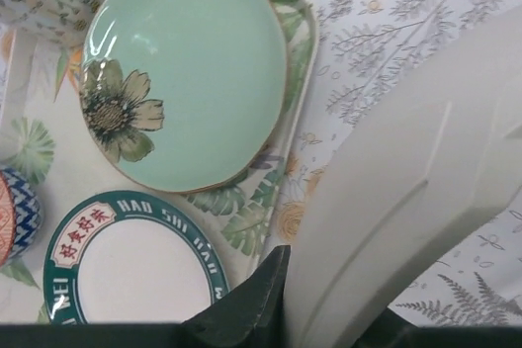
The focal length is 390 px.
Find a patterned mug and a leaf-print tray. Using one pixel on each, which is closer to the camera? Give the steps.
Patterned mug: at (21, 208), depth ~ 34.7 cm
Leaf-print tray: at (44, 138), depth ~ 39.5 cm
Comparison: 34.7 < 39.5
Closer to the camera: patterned mug
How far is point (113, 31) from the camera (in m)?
0.346
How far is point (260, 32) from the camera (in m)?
0.314
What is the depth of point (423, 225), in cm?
6.4
